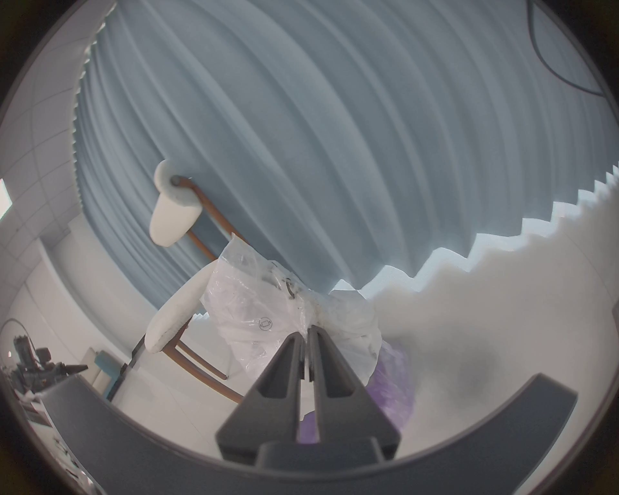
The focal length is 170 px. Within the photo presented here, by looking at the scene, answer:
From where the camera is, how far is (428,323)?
1.314 ft

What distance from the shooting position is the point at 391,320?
1.579 ft

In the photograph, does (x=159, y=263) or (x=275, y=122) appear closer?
(x=275, y=122)

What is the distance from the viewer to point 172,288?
121.8cm

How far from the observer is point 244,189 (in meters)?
0.526

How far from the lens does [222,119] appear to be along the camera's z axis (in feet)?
1.389

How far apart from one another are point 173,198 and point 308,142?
1.258 ft

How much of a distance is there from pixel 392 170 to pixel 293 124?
0.291 m

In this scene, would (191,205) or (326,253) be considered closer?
(191,205)

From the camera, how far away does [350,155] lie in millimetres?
409

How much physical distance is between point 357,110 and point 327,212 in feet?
0.963

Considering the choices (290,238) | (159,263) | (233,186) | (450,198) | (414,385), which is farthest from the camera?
(159,263)

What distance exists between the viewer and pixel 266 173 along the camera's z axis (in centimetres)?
50.6

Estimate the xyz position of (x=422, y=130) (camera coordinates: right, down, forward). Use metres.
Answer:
(0.294, -0.306, 0.325)

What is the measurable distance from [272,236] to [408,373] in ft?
1.994

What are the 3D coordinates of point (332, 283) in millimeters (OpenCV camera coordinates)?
(107, 160, 737)

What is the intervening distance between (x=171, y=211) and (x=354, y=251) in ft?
2.184

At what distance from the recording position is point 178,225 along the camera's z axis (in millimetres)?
538

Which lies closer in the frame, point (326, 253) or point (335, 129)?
point (335, 129)

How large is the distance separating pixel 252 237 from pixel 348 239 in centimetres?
42.2

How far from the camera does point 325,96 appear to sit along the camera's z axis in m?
0.308

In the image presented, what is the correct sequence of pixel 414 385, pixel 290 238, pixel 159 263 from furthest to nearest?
pixel 159 263
pixel 290 238
pixel 414 385

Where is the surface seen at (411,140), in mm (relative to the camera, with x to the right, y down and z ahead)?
(276, -288, 356)
